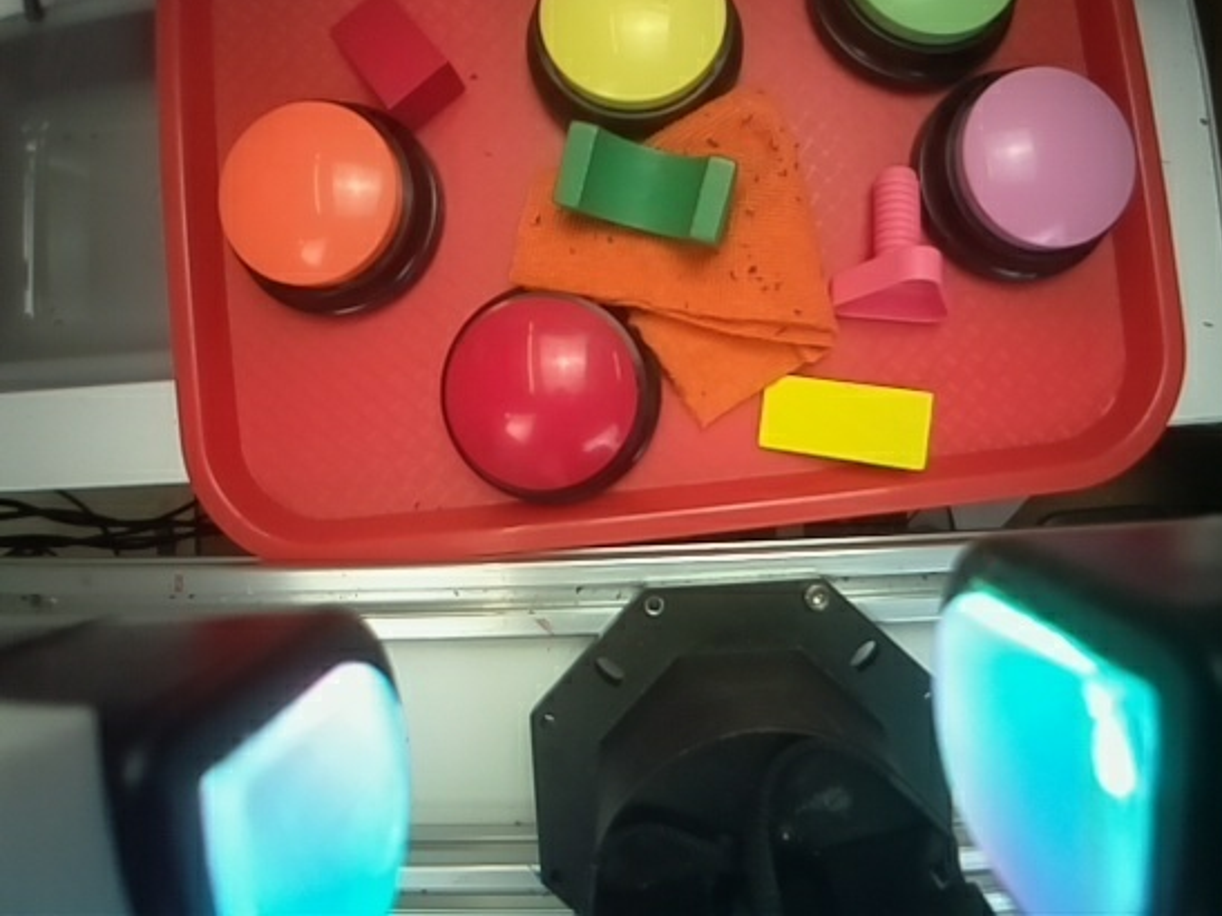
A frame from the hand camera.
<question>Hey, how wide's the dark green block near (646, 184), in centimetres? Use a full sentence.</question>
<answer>Measured across, the dark green block near (646, 184) comes to 3.2 centimetres.</answer>
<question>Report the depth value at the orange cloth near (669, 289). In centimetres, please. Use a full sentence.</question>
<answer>Relative to the camera, the orange cloth near (669, 289) sits at a depth of 28.4 centimetres.</answer>
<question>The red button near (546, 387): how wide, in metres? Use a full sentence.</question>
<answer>The real width of the red button near (546, 387) is roughly 0.080 metres.</answer>
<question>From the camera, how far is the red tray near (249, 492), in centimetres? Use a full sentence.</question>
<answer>The red tray near (249, 492) sits 28.8 centimetres from the camera.</answer>
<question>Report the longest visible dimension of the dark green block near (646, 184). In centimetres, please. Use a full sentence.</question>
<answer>The longest side of the dark green block near (646, 184) is approximately 6.2 centimetres.</answer>
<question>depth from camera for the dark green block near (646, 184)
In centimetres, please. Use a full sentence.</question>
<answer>Along the camera's viewing axis, the dark green block near (646, 184) is 27.8 centimetres out.</answer>
